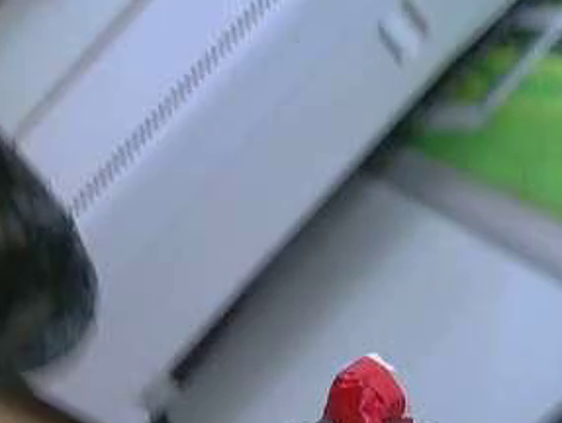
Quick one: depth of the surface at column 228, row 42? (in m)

The surface at column 228, row 42 sits 1.136 m from the camera.

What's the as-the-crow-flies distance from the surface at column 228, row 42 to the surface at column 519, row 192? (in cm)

The vector from the surface at column 228, row 42 to the surface at column 519, row 192 has a length of 52.7 cm.

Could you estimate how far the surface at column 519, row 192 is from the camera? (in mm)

The z-distance from the camera to the surface at column 519, row 192 is 1248 mm.

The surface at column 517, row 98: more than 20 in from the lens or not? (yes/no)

yes

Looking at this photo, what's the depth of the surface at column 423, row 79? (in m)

In camera coordinates, the surface at column 423, row 79 has a depth of 1.260 m.

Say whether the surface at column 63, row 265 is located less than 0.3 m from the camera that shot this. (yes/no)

no

